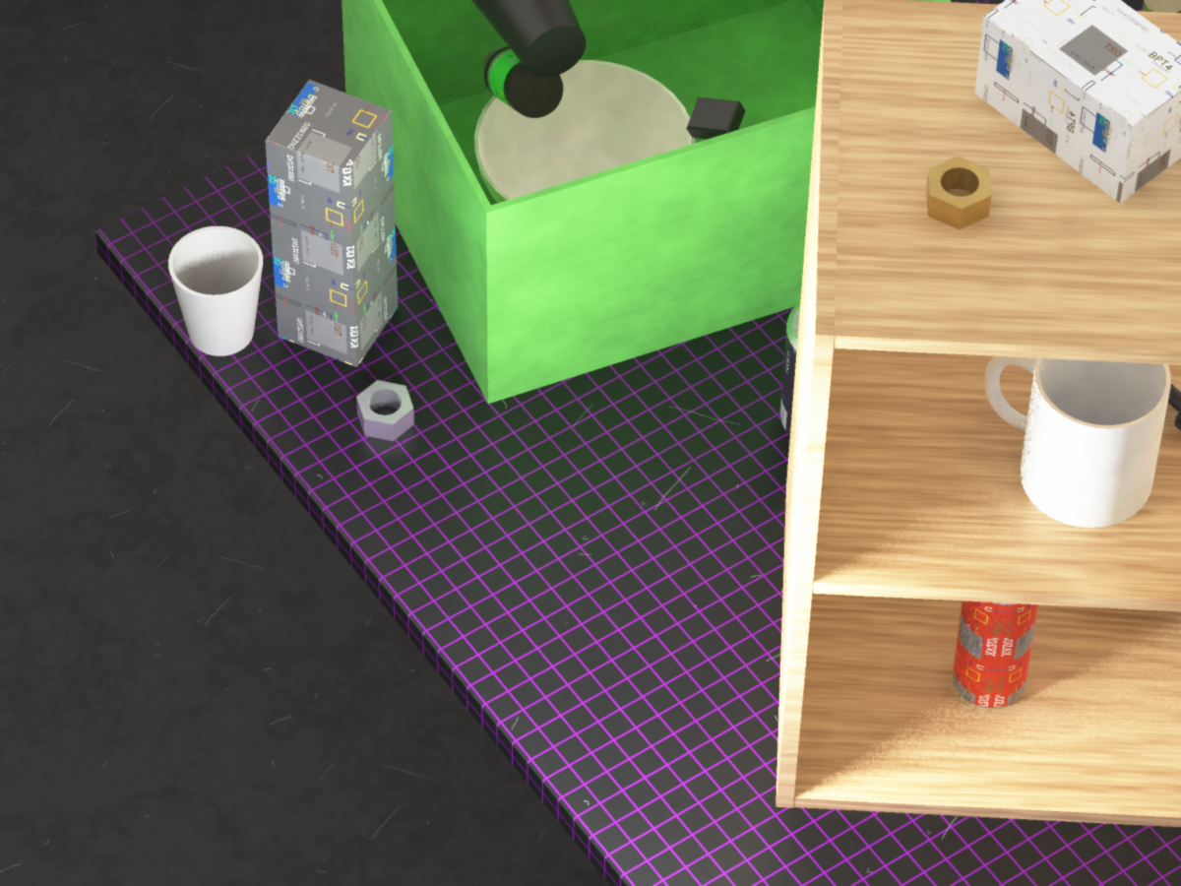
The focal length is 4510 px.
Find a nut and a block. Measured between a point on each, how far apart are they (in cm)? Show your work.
Nut: at (962, 179), depth ≈ 284.3 cm
Block: at (714, 117), depth ≈ 347.0 cm
Offset in the image plane ≈ 16.2 cm
Depth offset = 347.0 - 284.3 = 62.7 cm
Distance = √(offset in the image plane² + depth offset²) = √(16.2² + 62.7²) = 64.8 cm
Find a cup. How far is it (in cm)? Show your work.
Position in the image: (217, 287)
Edges: (215, 226), (215, 354)
Size in the image = 354 - 226 = 128 px
Physical size ≈ 9.8 cm
Distance = focal length · physical size / size in the image = 4510 · 9.8 / 128 = 345.3 cm
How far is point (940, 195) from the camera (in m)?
2.820
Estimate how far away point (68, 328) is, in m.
4.564
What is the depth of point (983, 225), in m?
2.832
